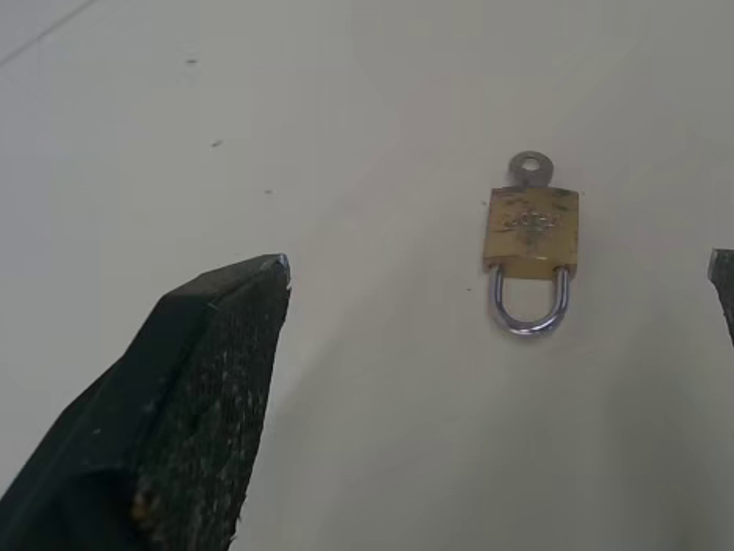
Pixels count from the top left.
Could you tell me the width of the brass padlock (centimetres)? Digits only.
2.3

